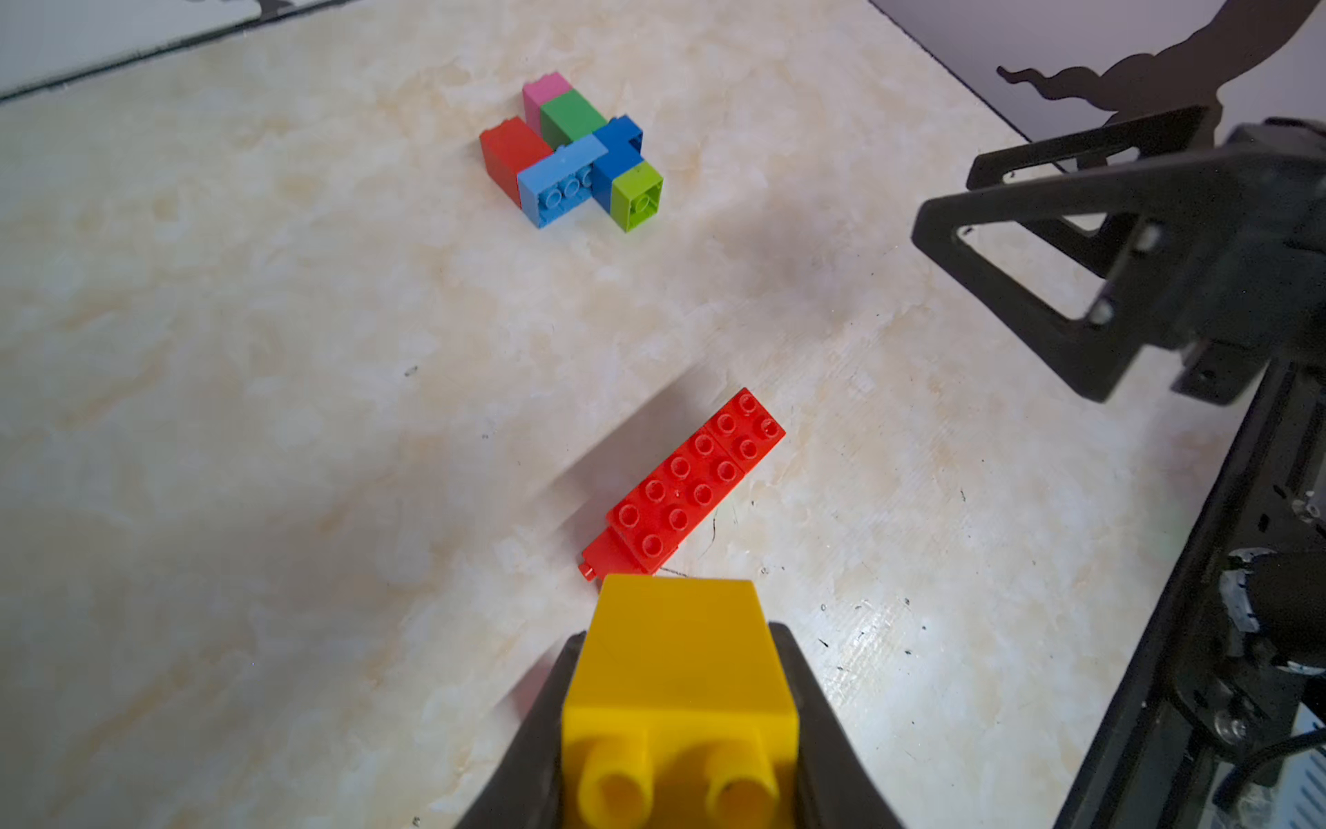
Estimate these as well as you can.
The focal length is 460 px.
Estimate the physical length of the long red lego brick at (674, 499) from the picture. 11.6 cm.
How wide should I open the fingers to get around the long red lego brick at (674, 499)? 3.2 cm.
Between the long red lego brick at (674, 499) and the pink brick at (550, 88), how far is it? 29.0 cm.
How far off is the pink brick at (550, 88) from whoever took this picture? 33.3 cm.
